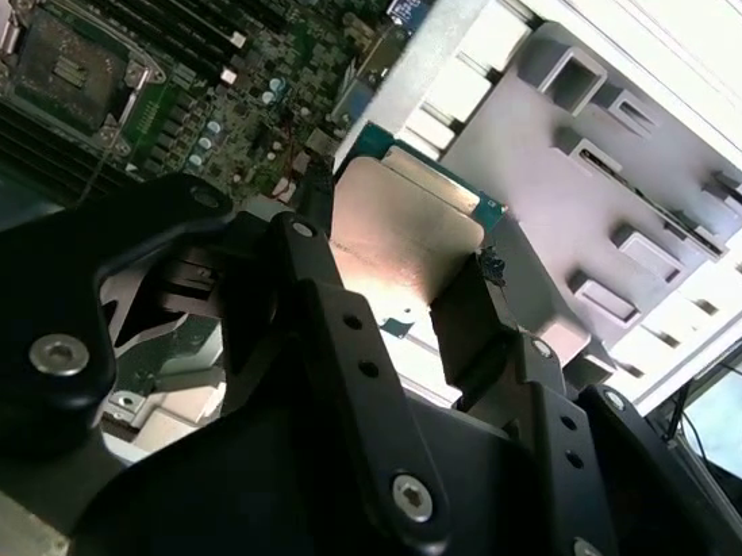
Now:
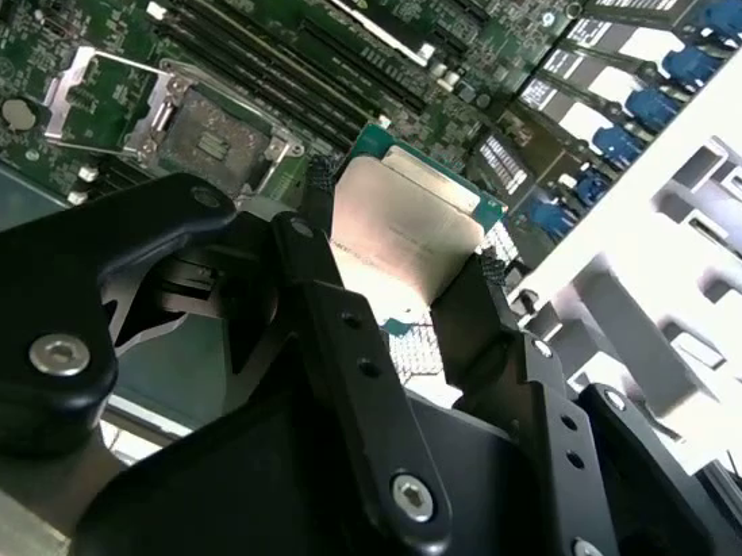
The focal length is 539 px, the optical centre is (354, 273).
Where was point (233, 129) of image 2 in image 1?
[88, 52]
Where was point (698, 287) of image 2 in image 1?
[602, 231]
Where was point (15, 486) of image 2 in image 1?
on the gripper
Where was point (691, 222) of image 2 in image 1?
[581, 154]
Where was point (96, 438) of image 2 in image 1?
on the gripper
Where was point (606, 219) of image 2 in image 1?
[401, 97]
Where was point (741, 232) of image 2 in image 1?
[642, 169]
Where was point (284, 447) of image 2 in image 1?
on the gripper
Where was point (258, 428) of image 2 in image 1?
on the gripper
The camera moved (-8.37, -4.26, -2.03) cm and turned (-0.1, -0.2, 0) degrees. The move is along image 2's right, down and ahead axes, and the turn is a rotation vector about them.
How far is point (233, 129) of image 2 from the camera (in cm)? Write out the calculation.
Match in image 1: (88, 52)
Lens distortion: small
Corrected for the turn = (88, 52) rotated by (0.1, 0.2, 0) degrees = (90, 51)
Disparity in x = 90 - 233 = -143 px
Pixels from centre = 90 - 354 = -264 px
Depth = (focal length * move right - pixels from centre * move ahead) / disparity = (539 * (-8.37) - (-264) * (-2.03)) / (-143) = (-4511.43 - 535.92) / (-143) = -5047.35 / (-143) = 35.3 cm
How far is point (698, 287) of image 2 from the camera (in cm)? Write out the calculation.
Match in image 1: (602, 231)
Lens distortion: small
Corrected for the turn = (602, 231) rotated by (0.1, 0.2, 0) degrees = (604, 230)
Disparity in x = 604 - 698 = -94 px
Pixels from centre = 604 - 354 = 250 px
Depth = (focal length * move right - pixels from centre * move ahead) / disparity = (539 * (-8.37) - 250 * (-2.03)) / (-94) = (-4511.43 - (-507.5)) / (-94) = -4003.93 / (-94) = 42.6 cm
